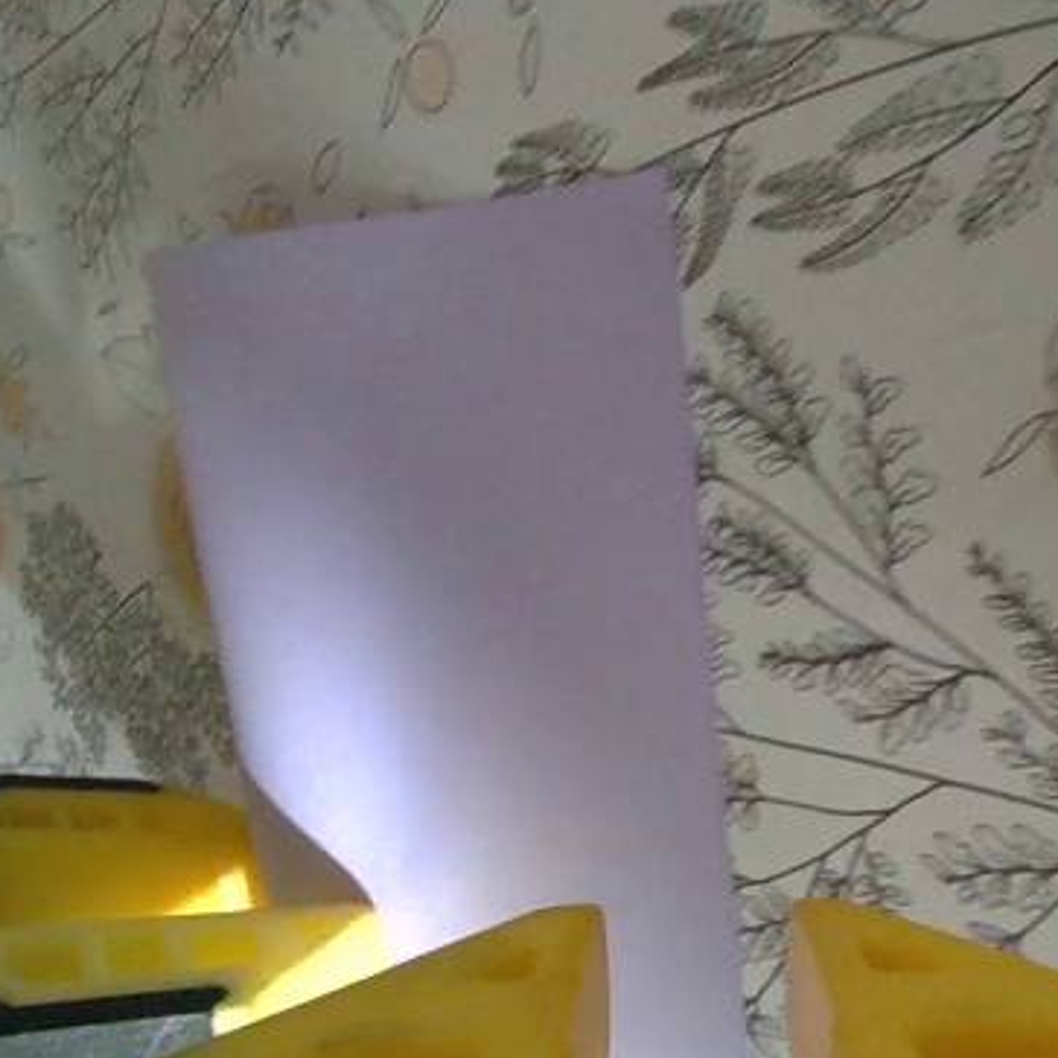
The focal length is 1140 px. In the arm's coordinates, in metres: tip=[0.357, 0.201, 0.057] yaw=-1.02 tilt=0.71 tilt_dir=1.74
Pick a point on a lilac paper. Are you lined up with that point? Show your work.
Lilac paper: pixel (432, 415)
Spot straight below the gripper: (938, 778)
Offset right in the picture: about -0.079 m
Offset up in the picture: about 0.036 m
Picture right, in the arm's axes = (cos(yaw), sin(yaw)) = (cos(-1.02), sin(-1.02)) = (0.523, -0.852)
Picture up, in the arm's axes = (-sin(yaw), cos(yaw)) = (0.852, 0.523)
Move = offset right * picture right + offset up * picture up = -0.079 * (0.523, -0.852) + 0.036 * (0.852, 0.523) = (-0.011, 0.086) m
Goal = tip + move = (0.357, 0.201) + (-0.011, 0.086) = (0.346, 0.287) m
Distance to move = sqrt((-0.011)^2 + 0.086^2) = 0.087 m
Lined up (within 0.02 m)? 0.087 >= 0.02, so no
